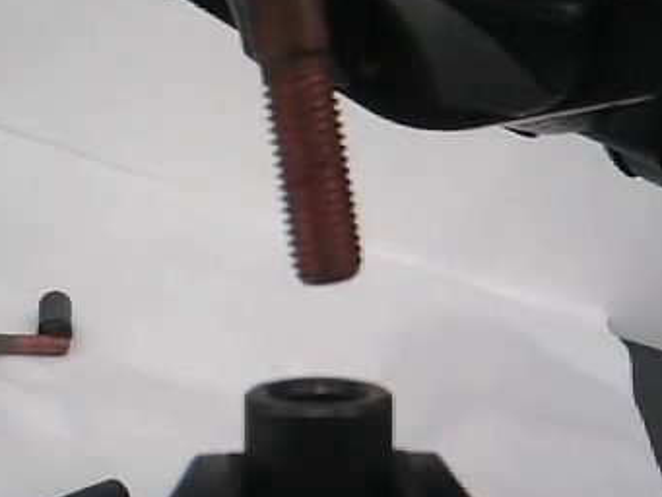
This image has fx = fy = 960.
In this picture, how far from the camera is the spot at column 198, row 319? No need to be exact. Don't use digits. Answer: Five hundred sixty-seven millimetres.
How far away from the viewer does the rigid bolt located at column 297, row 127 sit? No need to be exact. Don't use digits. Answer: One hundred twenty-two millimetres.
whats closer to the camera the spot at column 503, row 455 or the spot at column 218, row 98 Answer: The spot at column 503, row 455.
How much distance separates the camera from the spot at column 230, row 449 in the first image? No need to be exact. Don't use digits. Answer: Four hundred thirty-four millimetres.
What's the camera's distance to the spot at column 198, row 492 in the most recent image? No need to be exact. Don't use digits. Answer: One hundred two millimetres.
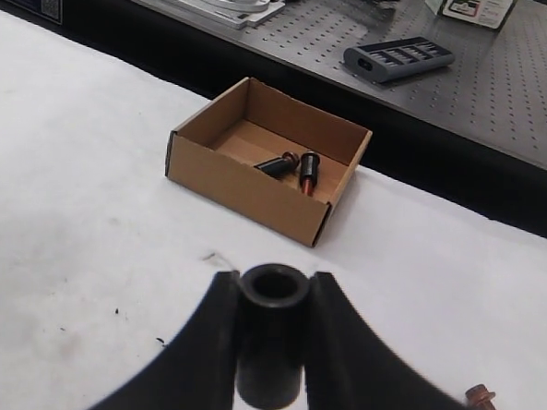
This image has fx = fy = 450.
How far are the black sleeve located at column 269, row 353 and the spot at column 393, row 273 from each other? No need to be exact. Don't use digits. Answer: Three hundred two millimetres.
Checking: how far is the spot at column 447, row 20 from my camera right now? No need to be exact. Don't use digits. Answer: Nine hundred thirteen millimetres.
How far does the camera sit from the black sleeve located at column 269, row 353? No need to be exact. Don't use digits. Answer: One hundred ten millimetres.
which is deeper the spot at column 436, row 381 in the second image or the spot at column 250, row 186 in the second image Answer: The spot at column 250, row 186 in the second image.
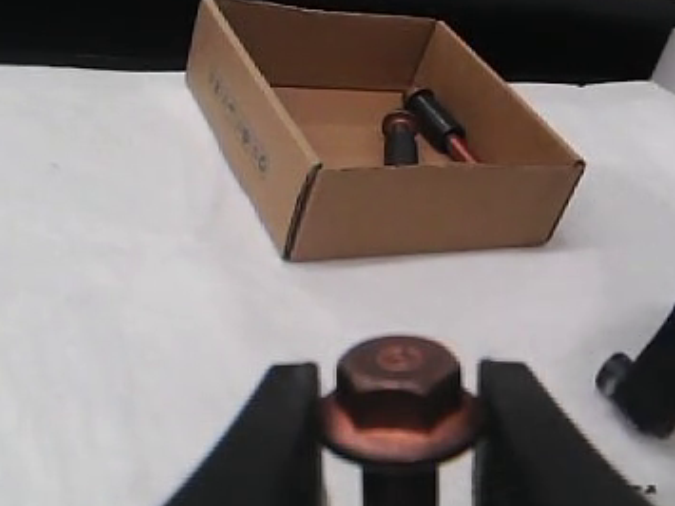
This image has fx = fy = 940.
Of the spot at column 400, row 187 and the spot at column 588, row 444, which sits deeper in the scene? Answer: The spot at column 400, row 187.
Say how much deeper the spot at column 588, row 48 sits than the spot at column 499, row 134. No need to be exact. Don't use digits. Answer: Two hundred eight millimetres.
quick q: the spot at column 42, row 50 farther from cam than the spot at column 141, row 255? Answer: Yes.
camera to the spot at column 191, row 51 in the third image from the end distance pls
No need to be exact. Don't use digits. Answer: Seven hundred eighty-nine millimetres.
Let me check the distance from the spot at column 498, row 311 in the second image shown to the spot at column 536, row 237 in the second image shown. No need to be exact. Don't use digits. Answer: One hundred forty-seven millimetres.
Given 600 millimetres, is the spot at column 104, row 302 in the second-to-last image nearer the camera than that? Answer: Yes.
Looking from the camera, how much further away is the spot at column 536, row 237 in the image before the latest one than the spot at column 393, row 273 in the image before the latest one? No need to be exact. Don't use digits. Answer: Ninety-nine millimetres.
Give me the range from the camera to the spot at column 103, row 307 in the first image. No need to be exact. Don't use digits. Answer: Five hundred forty-nine millimetres.
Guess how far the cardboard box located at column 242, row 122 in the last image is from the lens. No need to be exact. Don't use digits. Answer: Four hundred thirty-four millimetres.
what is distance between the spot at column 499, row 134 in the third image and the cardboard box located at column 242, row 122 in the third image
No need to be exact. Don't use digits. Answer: One hundred forty-five millimetres.
